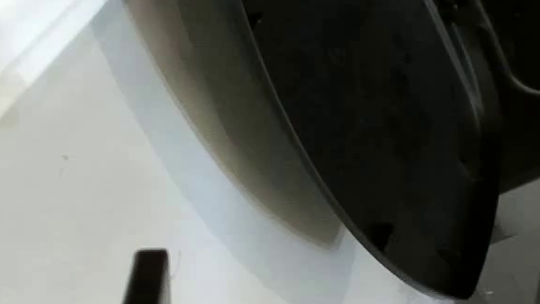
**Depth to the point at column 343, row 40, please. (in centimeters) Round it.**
54 cm

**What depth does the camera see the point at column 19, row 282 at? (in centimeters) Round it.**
29 cm

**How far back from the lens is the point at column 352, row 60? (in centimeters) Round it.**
55 cm

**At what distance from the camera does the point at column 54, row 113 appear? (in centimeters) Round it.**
35 cm

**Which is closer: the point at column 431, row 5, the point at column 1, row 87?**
The point at column 1, row 87

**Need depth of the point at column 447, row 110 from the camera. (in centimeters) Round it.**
65 cm

